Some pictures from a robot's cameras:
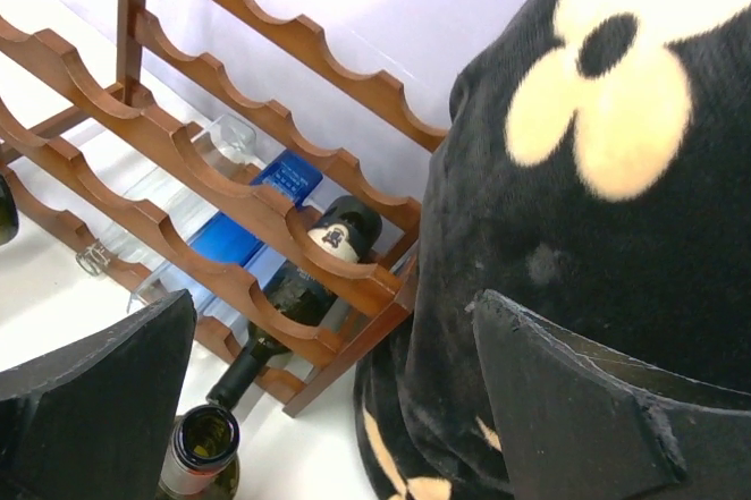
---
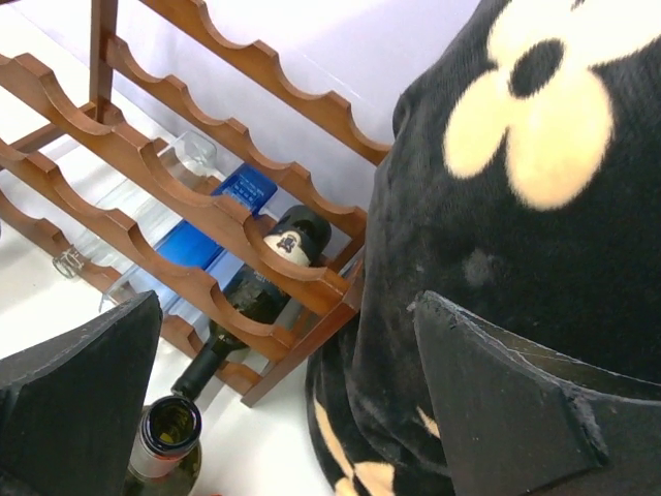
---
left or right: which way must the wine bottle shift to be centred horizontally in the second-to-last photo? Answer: right
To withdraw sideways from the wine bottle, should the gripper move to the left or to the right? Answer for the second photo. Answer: right
